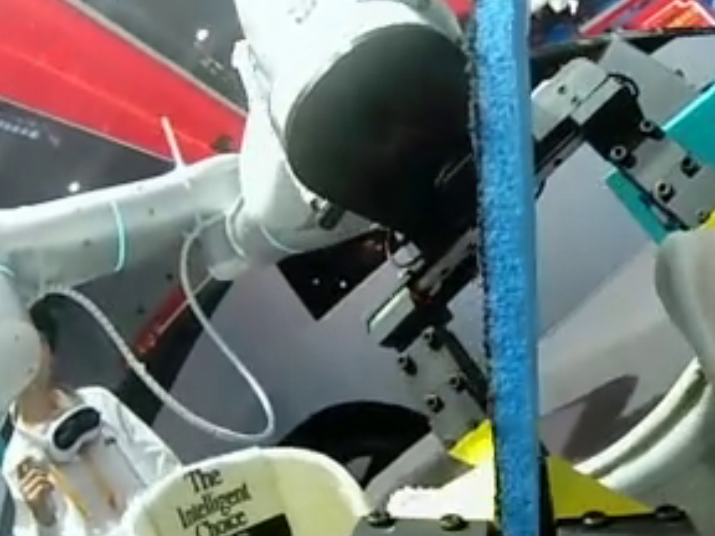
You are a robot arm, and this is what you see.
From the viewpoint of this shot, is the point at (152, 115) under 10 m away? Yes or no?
Yes
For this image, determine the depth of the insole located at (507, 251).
0.073 m
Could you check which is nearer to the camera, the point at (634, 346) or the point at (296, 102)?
The point at (296, 102)
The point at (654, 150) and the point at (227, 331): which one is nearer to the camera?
The point at (654, 150)
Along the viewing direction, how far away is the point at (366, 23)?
0.146 m
